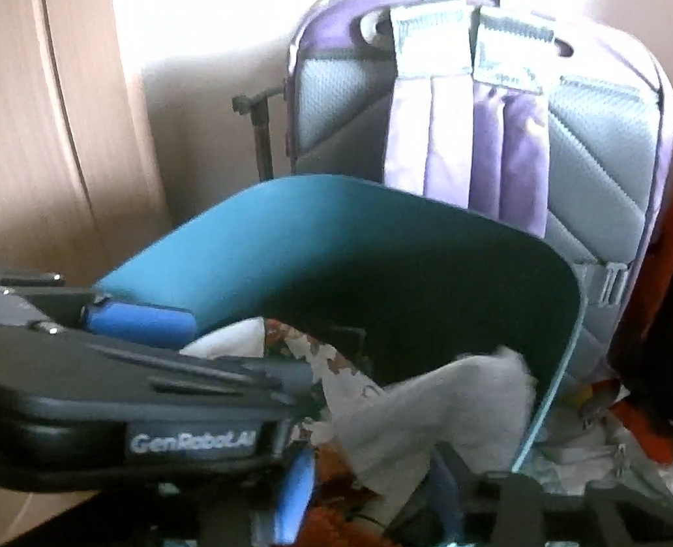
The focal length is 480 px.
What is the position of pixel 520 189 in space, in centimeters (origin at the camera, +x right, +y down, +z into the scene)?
(12.2, -5.9, 30.7)

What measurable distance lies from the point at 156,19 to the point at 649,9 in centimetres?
61.8

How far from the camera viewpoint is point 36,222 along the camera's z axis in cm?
74.6

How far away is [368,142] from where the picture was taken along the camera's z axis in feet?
1.154

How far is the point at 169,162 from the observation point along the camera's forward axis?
741mm

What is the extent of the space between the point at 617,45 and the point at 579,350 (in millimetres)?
276

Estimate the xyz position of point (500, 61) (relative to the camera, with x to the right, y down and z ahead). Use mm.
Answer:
(101, -140, 280)

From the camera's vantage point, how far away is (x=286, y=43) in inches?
21.94

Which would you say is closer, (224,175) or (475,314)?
(475,314)

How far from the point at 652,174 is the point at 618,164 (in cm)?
3.1

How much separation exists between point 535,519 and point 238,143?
0.668 meters

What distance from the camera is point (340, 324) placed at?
1.221 ft

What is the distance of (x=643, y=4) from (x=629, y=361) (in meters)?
0.366

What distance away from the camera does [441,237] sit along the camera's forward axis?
30.3cm

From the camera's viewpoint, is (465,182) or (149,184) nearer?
(465,182)

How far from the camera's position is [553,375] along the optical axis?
0.585ft

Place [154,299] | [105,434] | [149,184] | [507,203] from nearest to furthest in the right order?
[105,434] → [154,299] → [507,203] → [149,184]

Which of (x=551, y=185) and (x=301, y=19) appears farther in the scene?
(x=301, y=19)

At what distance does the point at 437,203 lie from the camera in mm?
295

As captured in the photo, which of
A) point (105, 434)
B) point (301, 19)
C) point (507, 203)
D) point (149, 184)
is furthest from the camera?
point (149, 184)

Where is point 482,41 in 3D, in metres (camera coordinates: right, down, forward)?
(0.089, -0.152, 0.278)

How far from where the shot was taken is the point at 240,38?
57.6 cm

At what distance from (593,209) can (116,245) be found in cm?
69.1
